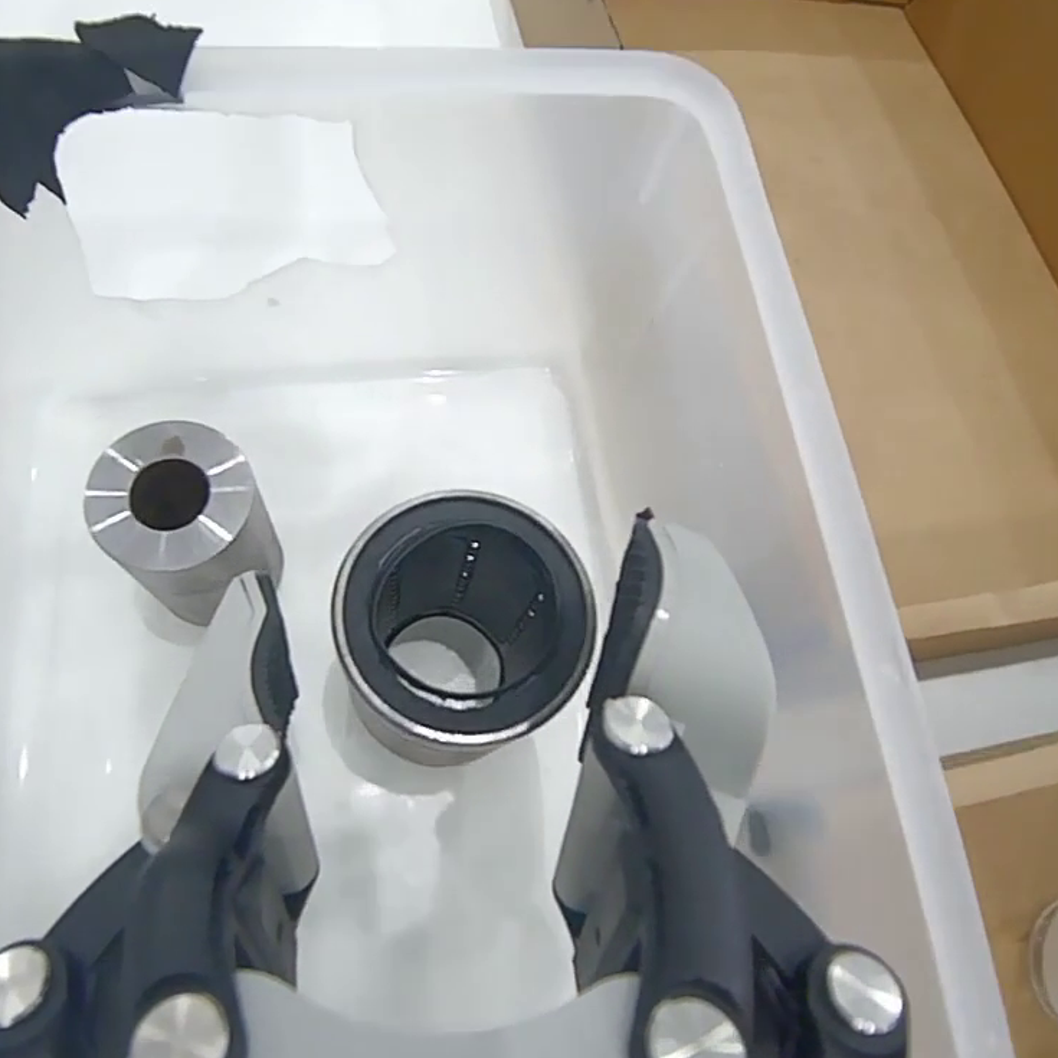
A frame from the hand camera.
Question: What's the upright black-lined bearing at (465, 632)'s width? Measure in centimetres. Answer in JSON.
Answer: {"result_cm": 5.0}

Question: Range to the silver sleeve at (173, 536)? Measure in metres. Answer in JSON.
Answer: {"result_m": 0.154}

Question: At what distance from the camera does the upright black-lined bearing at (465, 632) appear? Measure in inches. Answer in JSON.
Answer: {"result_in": 7.5}

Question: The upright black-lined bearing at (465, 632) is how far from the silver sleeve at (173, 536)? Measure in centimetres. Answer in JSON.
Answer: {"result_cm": 7.8}

